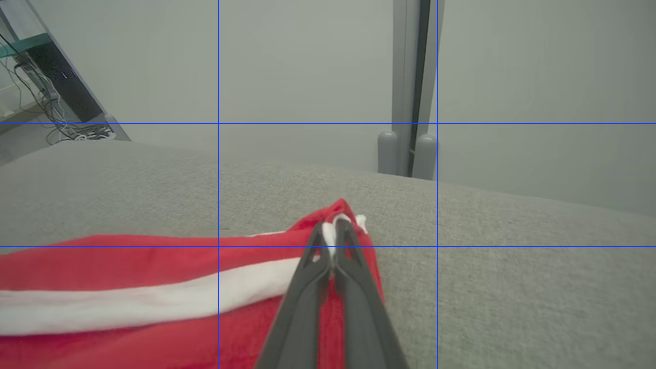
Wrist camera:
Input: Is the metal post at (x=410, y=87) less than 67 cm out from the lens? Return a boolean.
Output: true
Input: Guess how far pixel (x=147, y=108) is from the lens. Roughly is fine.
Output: approximately 69 cm
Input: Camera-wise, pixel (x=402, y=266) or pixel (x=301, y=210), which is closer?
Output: pixel (x=402, y=266)
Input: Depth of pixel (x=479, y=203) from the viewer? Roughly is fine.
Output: approximately 17 cm
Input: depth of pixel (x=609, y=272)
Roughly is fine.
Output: approximately 12 cm
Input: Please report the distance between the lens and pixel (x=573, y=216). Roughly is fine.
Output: approximately 15 cm
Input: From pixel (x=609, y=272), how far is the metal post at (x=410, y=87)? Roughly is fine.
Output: approximately 38 cm
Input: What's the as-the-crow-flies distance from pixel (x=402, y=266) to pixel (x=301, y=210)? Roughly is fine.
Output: approximately 8 cm
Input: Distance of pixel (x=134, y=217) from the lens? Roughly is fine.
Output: approximately 20 cm
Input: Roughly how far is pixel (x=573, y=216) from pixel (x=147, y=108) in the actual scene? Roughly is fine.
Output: approximately 89 cm
